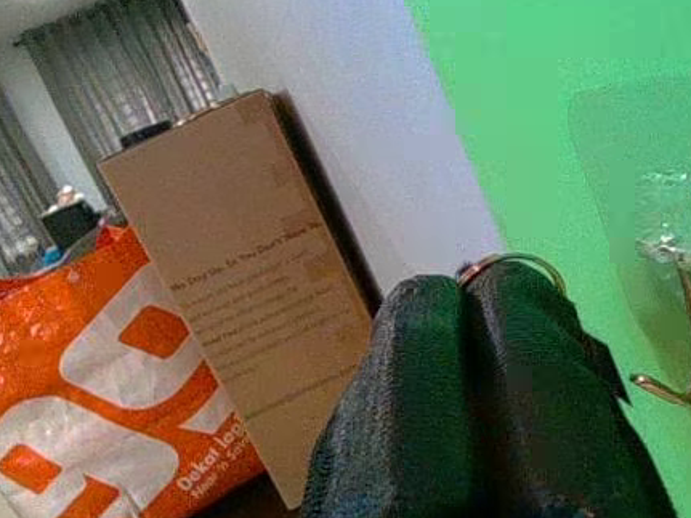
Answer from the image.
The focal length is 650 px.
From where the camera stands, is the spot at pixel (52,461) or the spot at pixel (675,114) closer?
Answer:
The spot at pixel (675,114) is closer.
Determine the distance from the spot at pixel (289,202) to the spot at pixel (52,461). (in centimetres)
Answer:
That's roughly 38.4 centimetres.
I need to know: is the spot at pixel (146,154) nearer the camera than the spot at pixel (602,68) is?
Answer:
Nope
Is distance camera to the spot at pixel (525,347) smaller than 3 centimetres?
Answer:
Nope
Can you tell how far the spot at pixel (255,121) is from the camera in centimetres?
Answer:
The spot at pixel (255,121) sits about 57.8 centimetres away.
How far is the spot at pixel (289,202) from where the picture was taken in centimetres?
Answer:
It's roughly 59.1 centimetres from the lens.
